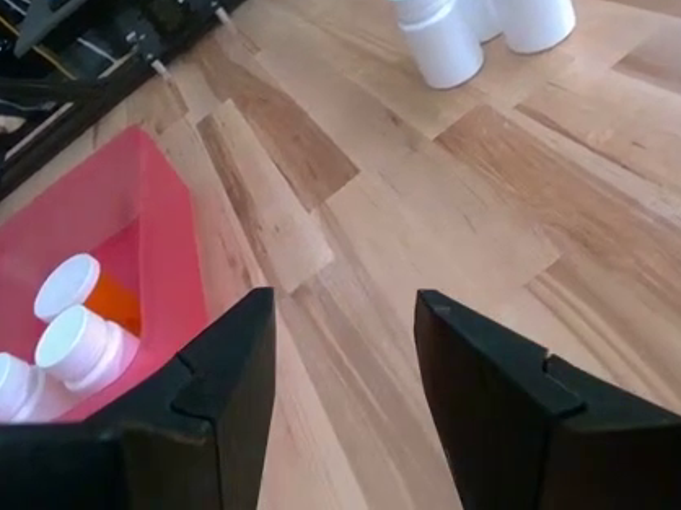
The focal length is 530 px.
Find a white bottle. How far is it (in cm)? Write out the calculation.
Position in the image: (440, 36)
Opposite edges: (406, 39), (458, 14)
Size in pixels = √((458 − 406)² + (39 − 14)²) = 58 px
Physical size ≈ 3.4 cm
Depth = focal length × physical size / size in pixels = 530 × 3.4 / 58 = 31.1 cm
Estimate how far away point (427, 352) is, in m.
0.095
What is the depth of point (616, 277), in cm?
21.3
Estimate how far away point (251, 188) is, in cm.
40.3
